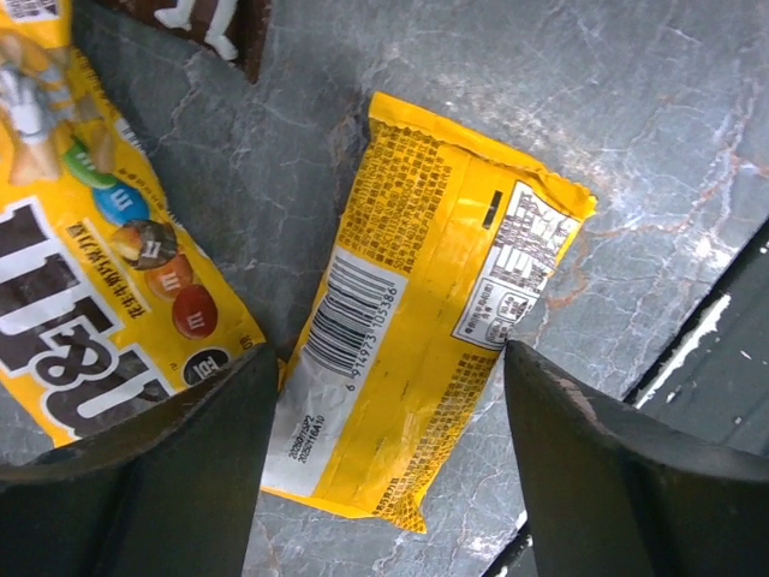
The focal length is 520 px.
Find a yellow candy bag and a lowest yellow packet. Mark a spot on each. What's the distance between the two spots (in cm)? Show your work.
Yellow candy bag: at (91, 303), depth ~ 11.8 cm
Lowest yellow packet: at (463, 219), depth ~ 12.7 cm
Difference in the image plane ~ 8.9 cm
Depth difference = 12.7 - 11.8 = 0.9 cm
Straight-line distance = sqrt(difference in the image plane**2 + depth difference**2) = sqrt(8.9**2 + 0.9**2) = 8.9 cm
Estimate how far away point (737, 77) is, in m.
0.141
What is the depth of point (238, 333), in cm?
14.0
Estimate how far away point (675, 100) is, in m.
0.142
